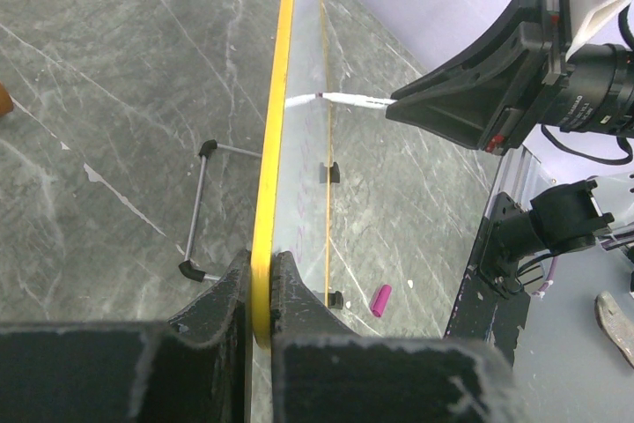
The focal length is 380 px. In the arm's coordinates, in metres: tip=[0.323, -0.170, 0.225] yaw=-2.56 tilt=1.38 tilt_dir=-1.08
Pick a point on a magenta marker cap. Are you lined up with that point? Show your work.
Magenta marker cap: at (384, 293)
Where the gripper would land if it went straight down: (267, 258)
Gap right in the picture ≈ 0.248 m
Gap up in the picture ≈ 0.071 m (measured parallel to the ground, though from here the point appears below the landing spot)
Picture right, in the arm's axes = (cos(yaw), sin(yaw)) = (cos(-2.56), sin(-2.56)) = (-0.836, -0.549)
Picture up, in the arm's axes = (-sin(yaw), cos(yaw)) = (0.549, -0.836)
Move = gap right * picture right + gap up * picture up = 0.248 * (-0.836, -0.549) + 0.071 * (0.549, -0.836) = (-0.168, -0.196) m
Target = tip + move = (0.323, -0.170) + (-0.168, -0.196) = (0.155, -0.366) m
Length of the move = sqrt((-0.168)^2 + (-0.196)^2) = 0.258 m
Lined up (within 0.02 m)? 0.258 >= 0.02, so no
